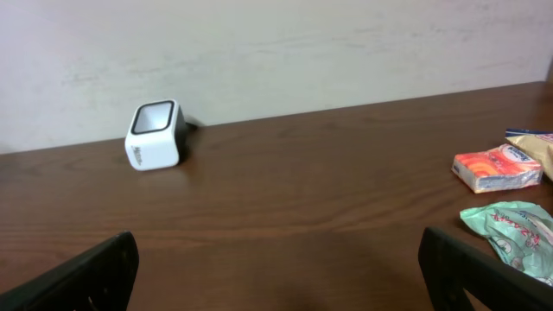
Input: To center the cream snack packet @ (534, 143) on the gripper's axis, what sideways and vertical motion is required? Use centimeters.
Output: right by 32.9 cm; down by 6.3 cm
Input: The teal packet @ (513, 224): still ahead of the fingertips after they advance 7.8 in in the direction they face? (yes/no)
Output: no
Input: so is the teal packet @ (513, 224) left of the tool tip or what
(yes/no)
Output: no
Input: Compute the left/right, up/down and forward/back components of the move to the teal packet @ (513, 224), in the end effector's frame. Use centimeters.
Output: right by 22.0 cm; down by 9.4 cm; forward by 13.6 cm
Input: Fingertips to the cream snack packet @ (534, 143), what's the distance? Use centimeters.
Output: approximately 42.2 cm
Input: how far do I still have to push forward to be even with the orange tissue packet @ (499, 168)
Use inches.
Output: approximately 9.1 in
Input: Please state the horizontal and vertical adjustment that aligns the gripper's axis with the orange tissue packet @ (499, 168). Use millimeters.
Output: right by 274 mm; down by 86 mm
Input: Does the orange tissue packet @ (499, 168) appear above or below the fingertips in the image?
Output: above
